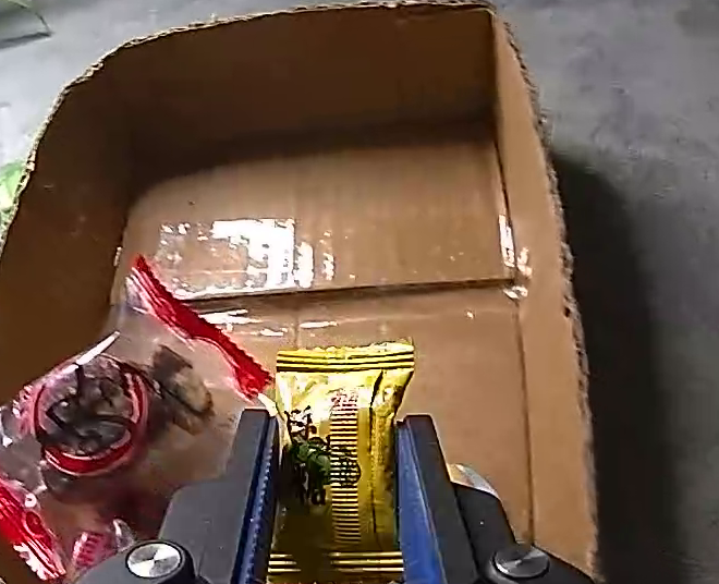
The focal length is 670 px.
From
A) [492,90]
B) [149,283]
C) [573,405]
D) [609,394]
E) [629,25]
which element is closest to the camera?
[573,405]

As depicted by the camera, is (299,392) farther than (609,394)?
No

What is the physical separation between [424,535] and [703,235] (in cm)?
19.6

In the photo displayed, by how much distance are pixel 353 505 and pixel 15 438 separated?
102mm

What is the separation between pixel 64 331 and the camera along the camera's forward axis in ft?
0.738

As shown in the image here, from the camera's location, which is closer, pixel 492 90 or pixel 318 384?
pixel 318 384

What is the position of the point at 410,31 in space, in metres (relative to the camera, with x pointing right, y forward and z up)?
(0.019, 0.231, 0.095)

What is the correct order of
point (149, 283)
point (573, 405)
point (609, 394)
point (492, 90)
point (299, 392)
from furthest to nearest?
point (492, 90)
point (609, 394)
point (149, 283)
point (573, 405)
point (299, 392)

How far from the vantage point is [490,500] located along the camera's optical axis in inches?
3.80

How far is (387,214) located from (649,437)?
0.124 metres

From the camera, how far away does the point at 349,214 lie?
0.254m

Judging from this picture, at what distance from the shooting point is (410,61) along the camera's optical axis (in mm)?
243

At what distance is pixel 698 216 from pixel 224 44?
195mm

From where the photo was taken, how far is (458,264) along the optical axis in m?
0.235

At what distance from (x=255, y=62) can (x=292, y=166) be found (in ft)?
0.148

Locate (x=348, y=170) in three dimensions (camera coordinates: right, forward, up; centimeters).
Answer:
(-0.4, 26.3, 4.8)

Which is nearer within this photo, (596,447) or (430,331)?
(596,447)

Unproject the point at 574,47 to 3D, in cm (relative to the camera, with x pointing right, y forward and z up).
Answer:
(10.2, 28.9, 11.3)

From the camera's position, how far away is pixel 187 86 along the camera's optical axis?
25.7 cm

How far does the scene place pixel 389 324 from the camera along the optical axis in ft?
0.757

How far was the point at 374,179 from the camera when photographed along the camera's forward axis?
259 mm

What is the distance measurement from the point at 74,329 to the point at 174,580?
177 millimetres

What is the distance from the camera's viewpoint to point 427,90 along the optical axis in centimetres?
25.4
